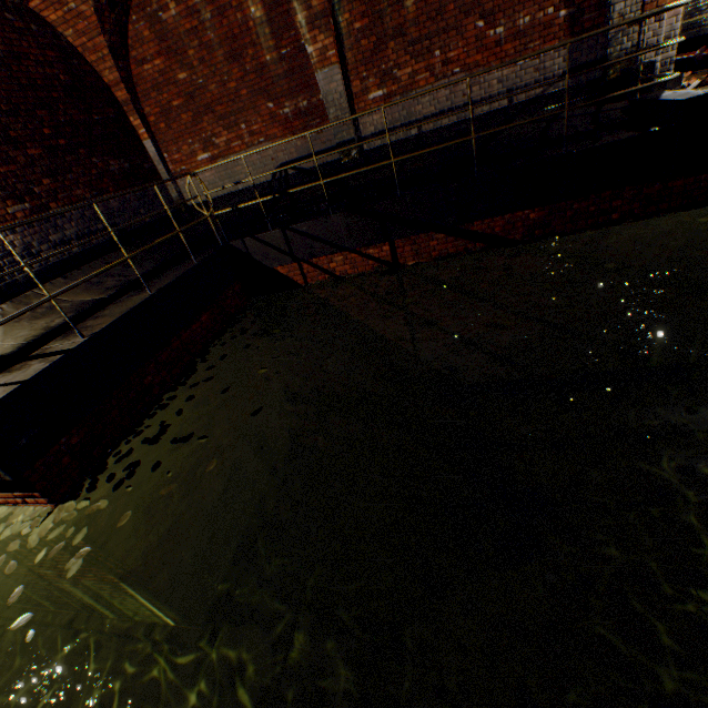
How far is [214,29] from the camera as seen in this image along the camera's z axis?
7006mm

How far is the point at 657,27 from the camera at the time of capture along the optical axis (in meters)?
5.86

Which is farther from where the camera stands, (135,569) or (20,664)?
(20,664)

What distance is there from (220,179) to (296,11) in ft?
12.1

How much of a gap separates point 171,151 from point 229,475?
7.63m

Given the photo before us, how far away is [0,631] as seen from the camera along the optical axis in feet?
21.2

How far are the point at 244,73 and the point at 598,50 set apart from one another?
665cm

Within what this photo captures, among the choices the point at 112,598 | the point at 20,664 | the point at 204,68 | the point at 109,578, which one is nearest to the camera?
the point at 109,578

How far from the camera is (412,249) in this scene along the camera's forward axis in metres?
6.52

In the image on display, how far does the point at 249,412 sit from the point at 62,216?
190 inches

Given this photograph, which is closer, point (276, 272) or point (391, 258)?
point (391, 258)

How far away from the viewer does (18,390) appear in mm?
3478

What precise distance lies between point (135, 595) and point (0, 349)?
3.73m

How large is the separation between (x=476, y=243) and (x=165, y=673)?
8343mm

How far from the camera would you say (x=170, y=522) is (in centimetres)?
502

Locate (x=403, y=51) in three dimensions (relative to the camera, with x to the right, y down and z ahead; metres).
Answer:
(0.93, -5.69, 6.68)

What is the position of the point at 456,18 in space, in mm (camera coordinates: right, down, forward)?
(1823, -5955, 6302)

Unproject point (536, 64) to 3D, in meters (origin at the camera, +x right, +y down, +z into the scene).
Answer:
(3.32, -5.25, 6.46)

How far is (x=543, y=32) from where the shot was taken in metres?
6.21

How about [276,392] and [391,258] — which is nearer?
[391,258]

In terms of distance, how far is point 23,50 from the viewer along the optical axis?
6081 millimetres

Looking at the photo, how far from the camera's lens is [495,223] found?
6.02 meters

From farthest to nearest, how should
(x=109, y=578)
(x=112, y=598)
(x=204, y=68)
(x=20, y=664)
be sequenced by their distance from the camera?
1. (x=204, y=68)
2. (x=20, y=664)
3. (x=112, y=598)
4. (x=109, y=578)
